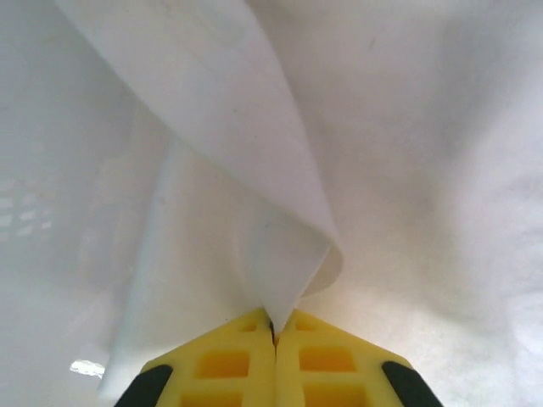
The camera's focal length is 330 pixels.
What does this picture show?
Two yellow gripper fingers are closed at the edge of a folded, whitish, cloth-like sheet, with a shiny pale surface on the left.
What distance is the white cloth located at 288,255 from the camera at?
96 millimeters.
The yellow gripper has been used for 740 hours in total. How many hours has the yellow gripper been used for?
The yellow gripper has been used for 740 hours.
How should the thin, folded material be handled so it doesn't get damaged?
Hold it firmly but gently and move it slowly so it doesn't snag or tear.
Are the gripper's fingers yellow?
Yes, the gripper's fingers are yellow.
